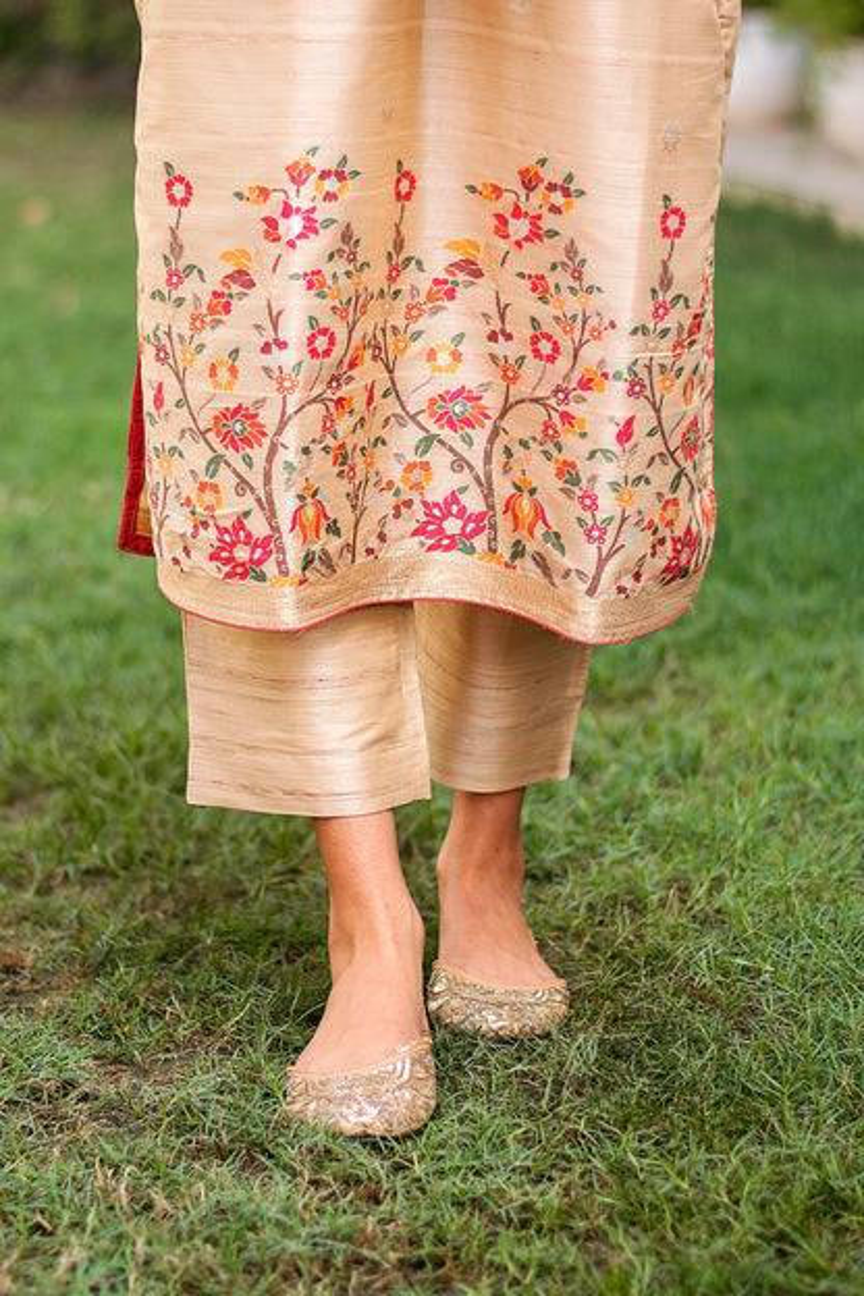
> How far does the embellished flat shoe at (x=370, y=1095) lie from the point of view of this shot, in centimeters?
145.5cm
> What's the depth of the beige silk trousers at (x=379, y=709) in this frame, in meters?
1.481m
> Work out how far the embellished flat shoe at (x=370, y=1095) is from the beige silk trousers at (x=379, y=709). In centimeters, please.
24.2cm
